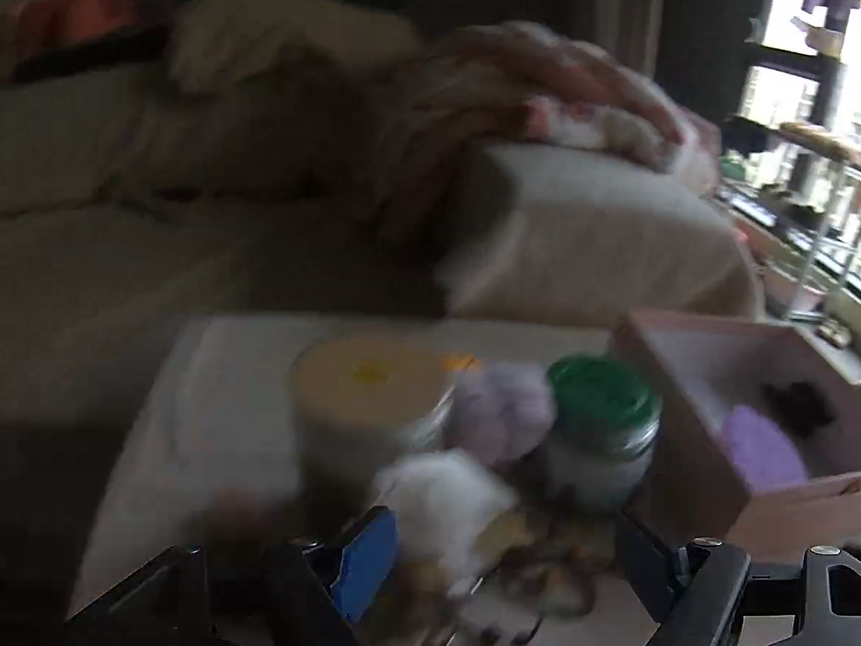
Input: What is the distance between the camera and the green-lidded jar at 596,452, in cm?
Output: about 27.5 cm
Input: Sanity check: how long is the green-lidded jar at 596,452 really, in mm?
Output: about 87 mm
